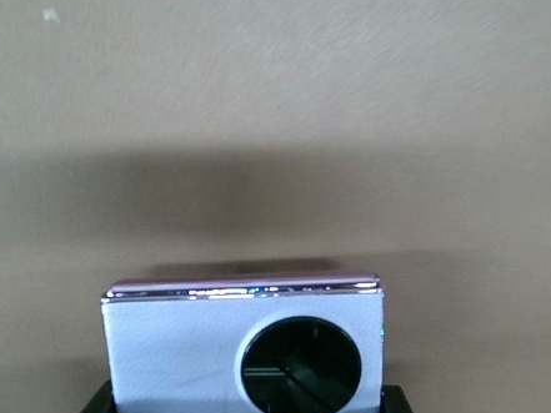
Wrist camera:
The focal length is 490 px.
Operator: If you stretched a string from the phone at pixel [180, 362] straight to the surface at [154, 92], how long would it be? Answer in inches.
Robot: Approximately 3.2 inches.
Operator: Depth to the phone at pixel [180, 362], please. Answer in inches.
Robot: Approximately 5.0 inches.
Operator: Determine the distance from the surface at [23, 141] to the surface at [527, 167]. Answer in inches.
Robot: Approximately 6.5 inches.
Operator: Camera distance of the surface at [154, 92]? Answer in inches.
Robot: Approximately 6.0 inches.
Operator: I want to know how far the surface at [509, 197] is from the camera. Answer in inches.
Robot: Approximately 6.3 inches.
